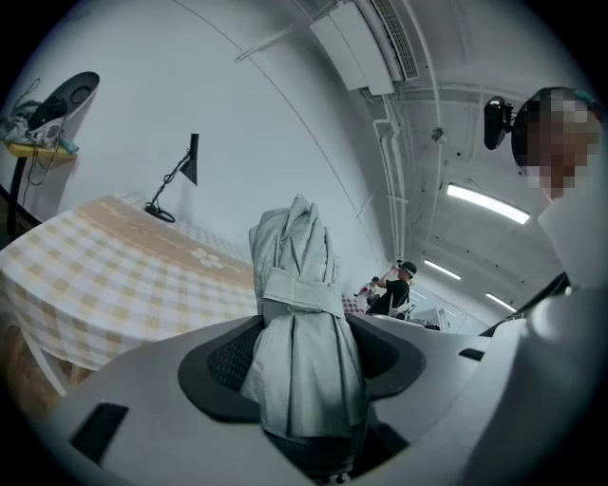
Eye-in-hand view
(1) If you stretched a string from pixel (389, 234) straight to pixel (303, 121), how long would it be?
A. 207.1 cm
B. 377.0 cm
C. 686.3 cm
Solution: B. 377.0 cm
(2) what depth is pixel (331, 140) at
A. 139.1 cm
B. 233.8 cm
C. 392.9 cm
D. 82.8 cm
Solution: A. 139.1 cm
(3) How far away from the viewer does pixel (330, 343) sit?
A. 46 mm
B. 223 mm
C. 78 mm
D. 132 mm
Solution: C. 78 mm
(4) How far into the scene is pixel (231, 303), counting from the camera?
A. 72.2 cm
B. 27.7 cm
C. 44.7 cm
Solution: C. 44.7 cm
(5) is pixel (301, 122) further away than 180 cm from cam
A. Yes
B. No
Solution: B. No
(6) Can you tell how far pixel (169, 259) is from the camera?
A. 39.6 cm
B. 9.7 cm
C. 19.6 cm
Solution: A. 39.6 cm
